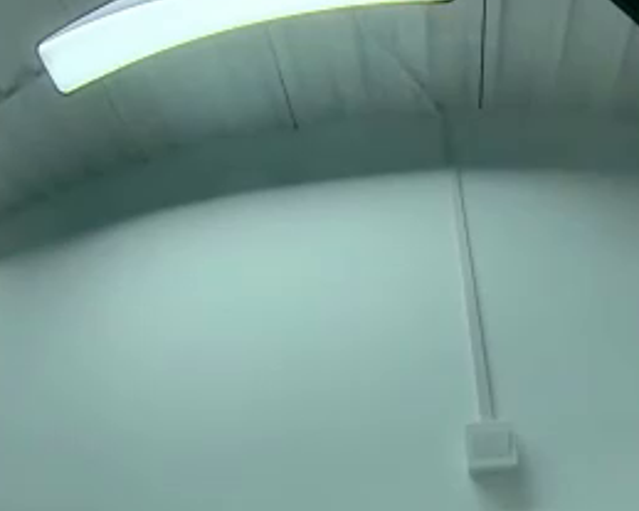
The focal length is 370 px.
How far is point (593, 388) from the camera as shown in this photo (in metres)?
0.548

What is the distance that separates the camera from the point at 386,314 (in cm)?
82.4

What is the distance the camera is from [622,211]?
82.6cm

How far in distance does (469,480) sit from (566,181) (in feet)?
2.985

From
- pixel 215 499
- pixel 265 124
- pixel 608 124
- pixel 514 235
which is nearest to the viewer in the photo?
pixel 215 499

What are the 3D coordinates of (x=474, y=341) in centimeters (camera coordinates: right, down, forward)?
(31.1, 17.4, 70.6)

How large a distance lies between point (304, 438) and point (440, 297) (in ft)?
1.376

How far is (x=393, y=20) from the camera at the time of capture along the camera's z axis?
120.4cm

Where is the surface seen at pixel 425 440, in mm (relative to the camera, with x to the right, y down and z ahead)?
(175, 336, 607)

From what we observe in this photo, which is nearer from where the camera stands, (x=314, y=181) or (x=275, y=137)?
(x=314, y=181)

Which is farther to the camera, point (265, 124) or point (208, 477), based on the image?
point (265, 124)

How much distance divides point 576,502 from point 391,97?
1416 millimetres

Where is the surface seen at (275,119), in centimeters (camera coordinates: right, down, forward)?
(-18.9, -52.9, 155.6)

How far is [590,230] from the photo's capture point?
31.93 inches

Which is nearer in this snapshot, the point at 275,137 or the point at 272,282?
the point at 272,282

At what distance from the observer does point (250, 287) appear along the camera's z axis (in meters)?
1.011

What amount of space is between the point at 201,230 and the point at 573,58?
4.566ft

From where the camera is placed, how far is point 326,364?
2.586ft

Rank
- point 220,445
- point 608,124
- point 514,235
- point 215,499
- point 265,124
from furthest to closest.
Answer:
point 265,124, point 608,124, point 514,235, point 220,445, point 215,499

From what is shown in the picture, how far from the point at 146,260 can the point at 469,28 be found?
4.158ft

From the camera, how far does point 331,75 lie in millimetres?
1387

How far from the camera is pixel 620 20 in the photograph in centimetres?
95.2

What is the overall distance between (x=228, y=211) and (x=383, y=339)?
71.8 cm
